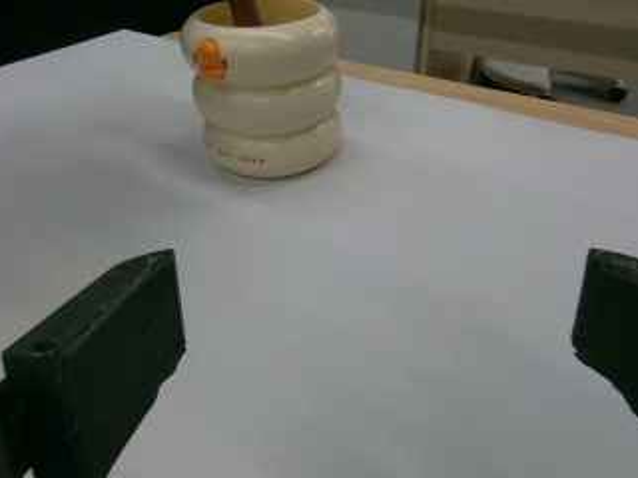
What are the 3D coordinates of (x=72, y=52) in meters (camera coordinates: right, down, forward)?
(-0.301, -0.229, 0.542)

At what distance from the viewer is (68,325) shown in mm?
64

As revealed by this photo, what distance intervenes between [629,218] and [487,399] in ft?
0.561

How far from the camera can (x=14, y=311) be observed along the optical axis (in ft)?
0.743

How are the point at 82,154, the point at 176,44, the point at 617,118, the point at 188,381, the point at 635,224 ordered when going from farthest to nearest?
the point at 176,44, the point at 617,118, the point at 82,154, the point at 635,224, the point at 188,381

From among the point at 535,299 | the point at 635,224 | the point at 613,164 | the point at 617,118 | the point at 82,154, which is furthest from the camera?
the point at 617,118

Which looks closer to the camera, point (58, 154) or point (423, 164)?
point (423, 164)

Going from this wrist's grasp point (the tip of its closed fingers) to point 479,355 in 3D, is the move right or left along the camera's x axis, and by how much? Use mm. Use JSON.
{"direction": "right", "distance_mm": 59}

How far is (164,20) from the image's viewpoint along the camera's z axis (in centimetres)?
98.8

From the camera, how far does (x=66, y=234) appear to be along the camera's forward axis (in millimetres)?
274

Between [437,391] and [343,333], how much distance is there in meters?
0.050

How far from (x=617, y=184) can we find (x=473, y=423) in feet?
0.723

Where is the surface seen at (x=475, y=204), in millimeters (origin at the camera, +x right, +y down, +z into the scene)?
(103, -23, 279)

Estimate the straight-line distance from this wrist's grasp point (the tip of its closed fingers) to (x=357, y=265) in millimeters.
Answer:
130

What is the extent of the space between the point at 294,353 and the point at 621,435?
0.450 feet

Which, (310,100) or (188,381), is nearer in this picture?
(188,381)

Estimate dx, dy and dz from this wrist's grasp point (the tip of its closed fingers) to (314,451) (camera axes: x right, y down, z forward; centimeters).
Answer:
(-1.6, 7.3, 5.4)

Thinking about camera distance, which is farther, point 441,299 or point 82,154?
point 82,154

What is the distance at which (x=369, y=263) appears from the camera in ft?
0.794

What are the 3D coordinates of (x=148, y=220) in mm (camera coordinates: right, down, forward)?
(-108, -12, 281)

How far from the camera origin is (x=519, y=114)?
37.5 centimetres

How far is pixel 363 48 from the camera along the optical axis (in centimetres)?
152.2

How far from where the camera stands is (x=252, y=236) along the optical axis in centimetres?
26.4

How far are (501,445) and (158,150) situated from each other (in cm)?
31.2

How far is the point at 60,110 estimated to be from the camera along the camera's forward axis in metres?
0.413

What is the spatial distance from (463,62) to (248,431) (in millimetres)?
1913

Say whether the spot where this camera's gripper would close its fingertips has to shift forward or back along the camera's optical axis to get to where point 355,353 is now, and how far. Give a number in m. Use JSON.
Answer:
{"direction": "forward", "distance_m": 0.086}
